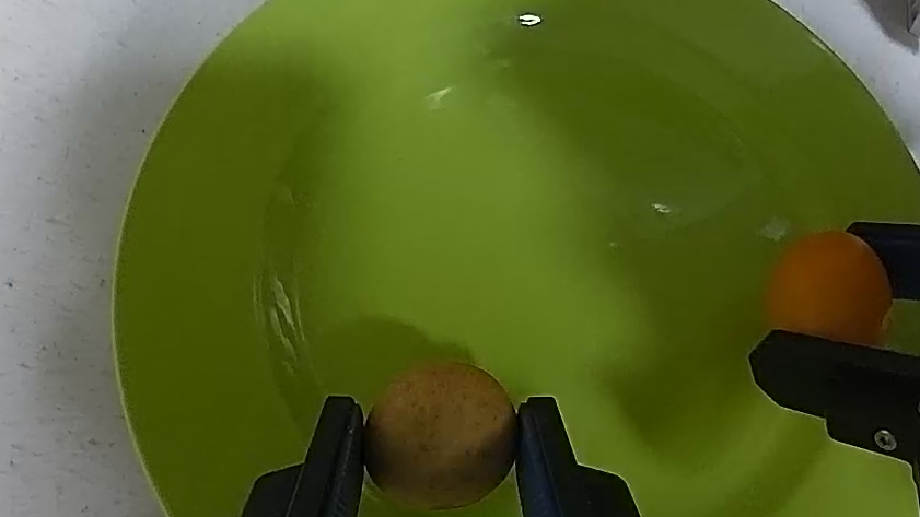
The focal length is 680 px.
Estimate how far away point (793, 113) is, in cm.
17.9
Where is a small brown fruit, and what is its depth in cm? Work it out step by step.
Location: (439, 434)
Opposite edges: (441, 357), (441, 509)
Size in pixels = 509 − 357 = 152 px
Actual size ≈ 2.7 cm
Depth = focal length × actual size ÷ size in pixels = 680 × 2.7 ÷ 152 = 12.1 cm
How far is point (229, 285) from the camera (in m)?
0.152
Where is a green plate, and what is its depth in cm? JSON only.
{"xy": [557, 73], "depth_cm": 19.0}
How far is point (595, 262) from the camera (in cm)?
16.7
